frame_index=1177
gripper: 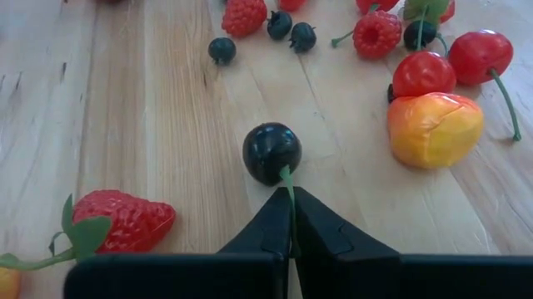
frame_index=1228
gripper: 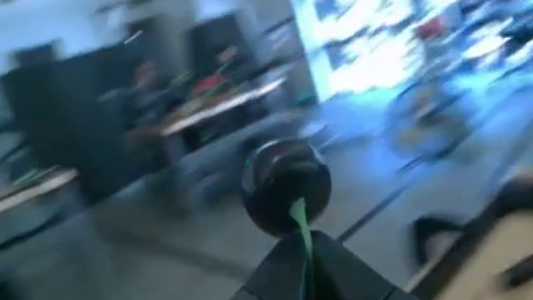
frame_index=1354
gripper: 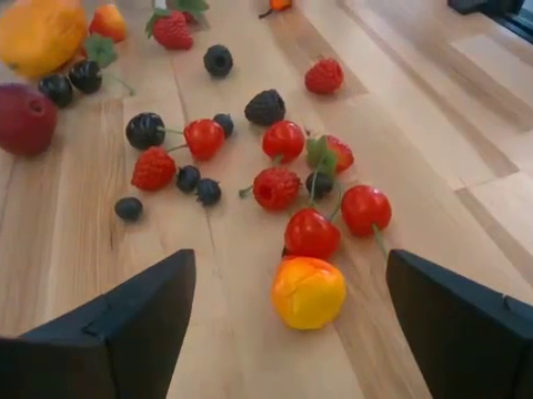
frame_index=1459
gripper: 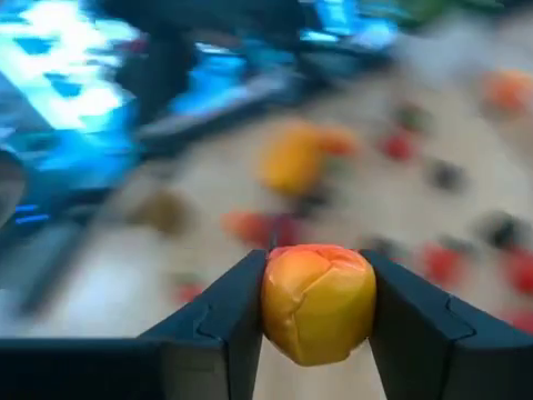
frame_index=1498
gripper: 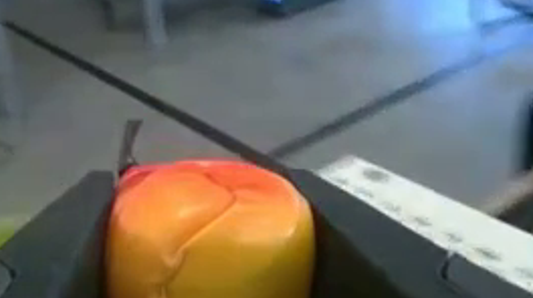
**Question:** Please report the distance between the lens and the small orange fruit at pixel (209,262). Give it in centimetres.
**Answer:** 8.1 centimetres

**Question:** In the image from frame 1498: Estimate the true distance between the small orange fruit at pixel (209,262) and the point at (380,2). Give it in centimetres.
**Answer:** 392.7 centimetres

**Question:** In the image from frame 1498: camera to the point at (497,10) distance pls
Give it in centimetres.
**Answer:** 347.8 centimetres

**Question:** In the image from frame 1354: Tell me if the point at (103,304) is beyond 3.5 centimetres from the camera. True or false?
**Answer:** True

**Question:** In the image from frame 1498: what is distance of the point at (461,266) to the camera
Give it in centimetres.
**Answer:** 7.8 centimetres

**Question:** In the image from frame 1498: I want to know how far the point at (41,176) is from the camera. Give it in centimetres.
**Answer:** 251.1 centimetres

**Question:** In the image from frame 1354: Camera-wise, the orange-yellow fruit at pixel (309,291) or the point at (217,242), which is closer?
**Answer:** The orange-yellow fruit at pixel (309,291)

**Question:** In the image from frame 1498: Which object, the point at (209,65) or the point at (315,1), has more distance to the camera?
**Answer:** The point at (315,1)

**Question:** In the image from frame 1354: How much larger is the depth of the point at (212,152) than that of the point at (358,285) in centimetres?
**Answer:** 5.7 centimetres

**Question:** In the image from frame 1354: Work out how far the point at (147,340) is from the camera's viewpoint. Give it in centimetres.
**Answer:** 7.1 centimetres

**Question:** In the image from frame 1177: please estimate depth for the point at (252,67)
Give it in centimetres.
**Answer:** 15.1 centimetres

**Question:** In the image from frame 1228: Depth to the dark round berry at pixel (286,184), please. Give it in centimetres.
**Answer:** 10.6 centimetres

